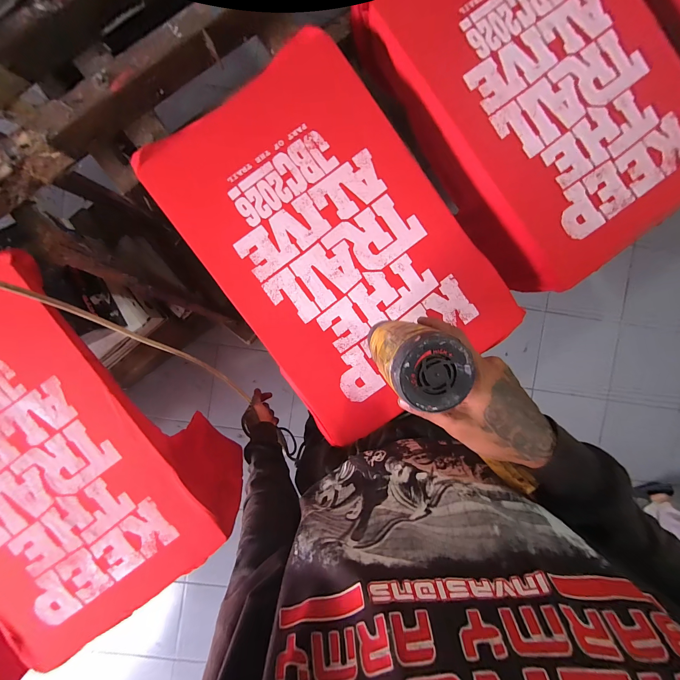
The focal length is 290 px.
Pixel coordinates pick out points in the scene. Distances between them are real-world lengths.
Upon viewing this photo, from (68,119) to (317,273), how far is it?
43.0cm

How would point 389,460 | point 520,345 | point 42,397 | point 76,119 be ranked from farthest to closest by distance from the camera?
point 520,345 → point 42,397 → point 76,119 → point 389,460

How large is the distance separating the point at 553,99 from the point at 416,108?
0.229 meters

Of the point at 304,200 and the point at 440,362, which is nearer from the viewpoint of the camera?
the point at 440,362

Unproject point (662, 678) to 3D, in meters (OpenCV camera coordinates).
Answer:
(0.160, 0.168, 0.143)

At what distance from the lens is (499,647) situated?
0.157 m

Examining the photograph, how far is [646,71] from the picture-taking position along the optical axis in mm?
488

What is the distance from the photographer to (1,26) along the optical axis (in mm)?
403

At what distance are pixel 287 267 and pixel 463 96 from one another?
0.417 m

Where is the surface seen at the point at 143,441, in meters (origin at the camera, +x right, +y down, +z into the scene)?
(-0.339, 0.176, 0.495)

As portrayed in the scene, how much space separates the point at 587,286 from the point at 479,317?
1.505m

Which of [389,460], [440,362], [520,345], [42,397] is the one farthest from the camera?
[520,345]

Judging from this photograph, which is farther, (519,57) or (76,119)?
(519,57)

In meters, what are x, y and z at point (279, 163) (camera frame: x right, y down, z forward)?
(-0.102, -0.298, 0.485)

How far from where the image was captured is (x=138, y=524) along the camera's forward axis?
0.498 meters

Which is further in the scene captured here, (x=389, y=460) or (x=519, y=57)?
(x=519, y=57)

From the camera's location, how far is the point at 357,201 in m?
0.495

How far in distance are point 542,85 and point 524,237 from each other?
0.817ft

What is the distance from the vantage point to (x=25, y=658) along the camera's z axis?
19.73 inches

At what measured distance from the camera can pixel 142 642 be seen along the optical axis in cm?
143.0

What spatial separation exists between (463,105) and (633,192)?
0.337 m

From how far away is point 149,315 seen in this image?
0.979 meters

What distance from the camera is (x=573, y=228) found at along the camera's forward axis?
1.666 feet
